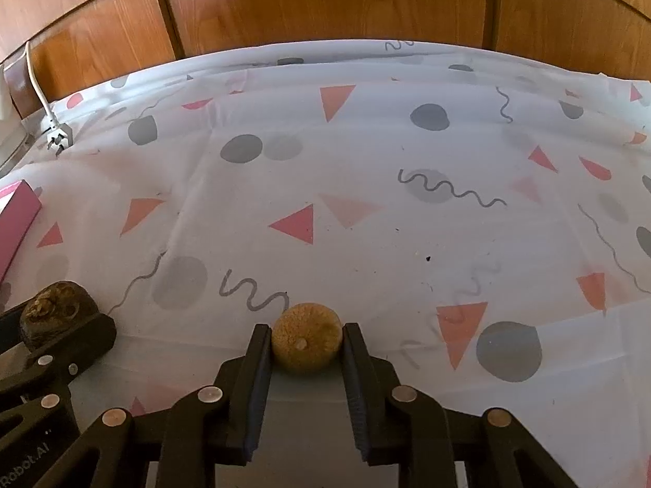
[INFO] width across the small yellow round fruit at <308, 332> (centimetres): 2.5
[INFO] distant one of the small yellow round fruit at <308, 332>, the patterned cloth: patterned cloth
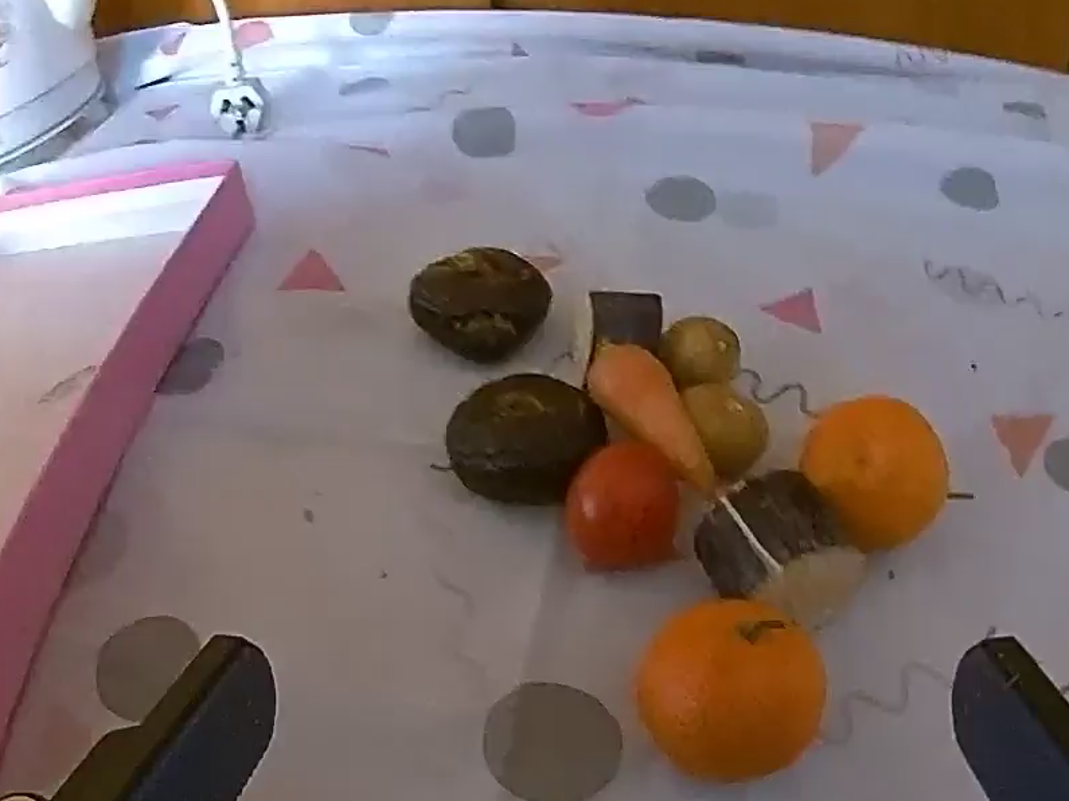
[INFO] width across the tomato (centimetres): 2.7
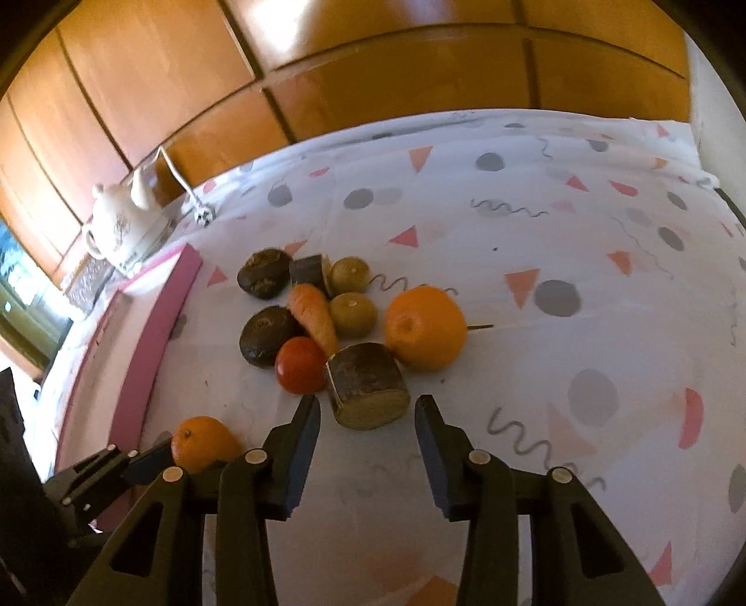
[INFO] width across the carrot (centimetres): 1.7
